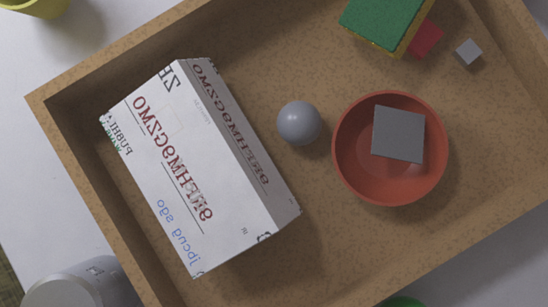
* **measured distance the ball at 299,122 to the cube at 466,52:** 0.169 metres
* **proximity winner the can at 77,305 vs the cube at 466,52:** the can
* **the ball at 299,122 depth estimate:** 0.581 metres
* **depth reading for point 460,177:** 0.614 metres
